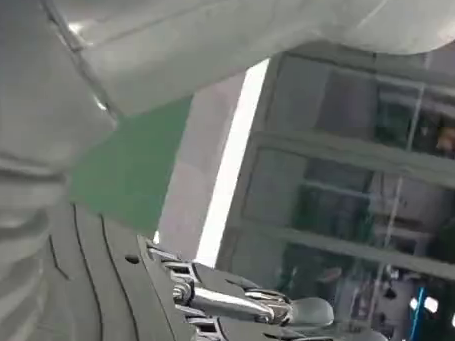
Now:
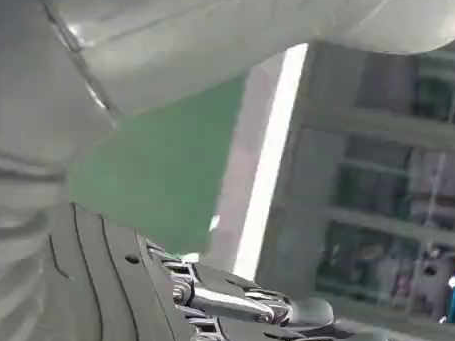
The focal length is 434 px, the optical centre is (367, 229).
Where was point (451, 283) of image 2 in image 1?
[412, 305]
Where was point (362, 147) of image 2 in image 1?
[322, 170]
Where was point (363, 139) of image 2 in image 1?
[323, 162]
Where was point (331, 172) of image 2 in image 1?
[290, 194]
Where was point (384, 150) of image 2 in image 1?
[344, 173]
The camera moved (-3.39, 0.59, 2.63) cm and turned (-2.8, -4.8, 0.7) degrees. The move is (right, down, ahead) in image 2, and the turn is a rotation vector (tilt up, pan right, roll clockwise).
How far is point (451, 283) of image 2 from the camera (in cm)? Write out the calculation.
Same point in image 1: (412, 305)
Lens distortion: small
Corrected for the turn = (412, 305) rotated by (2.8, 4.8, -0.7) degrees = (450, 283)
Parallax in x = 450 − 451 = -1 px, too small to triangulate
Depth ≈ 299.2 cm
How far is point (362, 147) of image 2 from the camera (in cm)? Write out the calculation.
Same point in image 1: (322, 170)
Lens distortion: small
Corrected for the turn = (322, 170) rotated by (2.8, 4.8, -0.7) degrees = (357, 149)
Parallax in x = 357 − 362 = -5 px, too small to triangulate
Depth ≈ 306.2 cm
